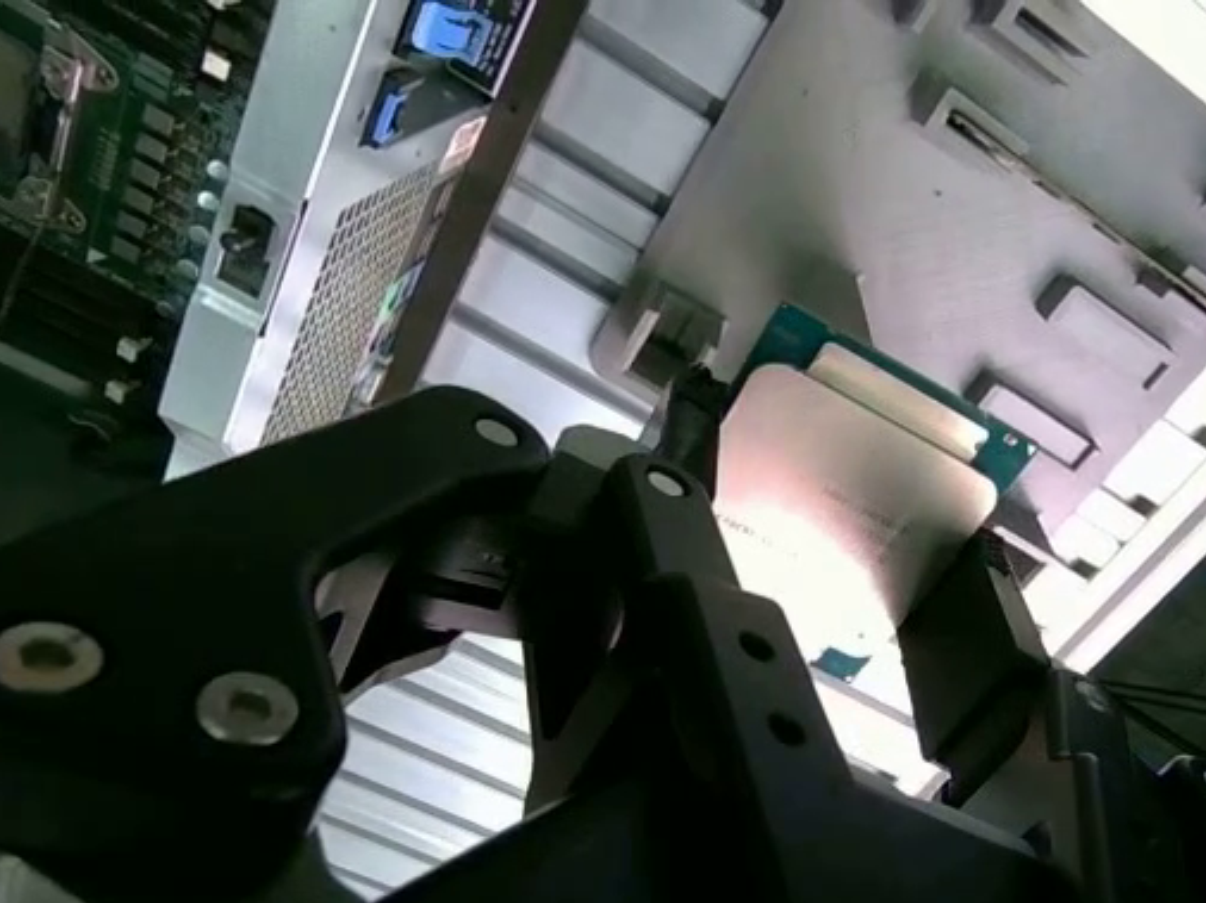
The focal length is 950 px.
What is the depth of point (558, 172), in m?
0.355
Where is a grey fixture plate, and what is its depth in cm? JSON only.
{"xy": [832, 196], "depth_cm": 35.2}
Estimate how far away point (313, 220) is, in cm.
21.0
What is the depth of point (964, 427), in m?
0.154
